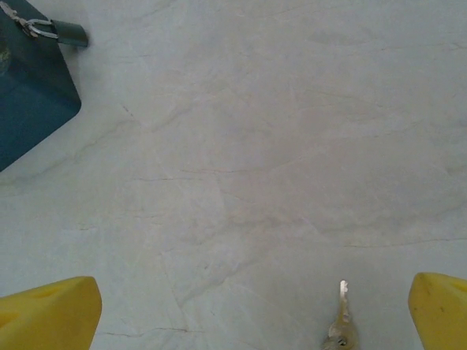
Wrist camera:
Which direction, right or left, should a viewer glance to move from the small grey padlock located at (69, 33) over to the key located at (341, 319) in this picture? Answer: Right
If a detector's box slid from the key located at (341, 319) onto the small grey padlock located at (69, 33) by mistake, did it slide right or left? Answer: Left
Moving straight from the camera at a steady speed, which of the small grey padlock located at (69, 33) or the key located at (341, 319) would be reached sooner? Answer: The key
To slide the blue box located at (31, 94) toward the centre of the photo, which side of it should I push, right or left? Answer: Left
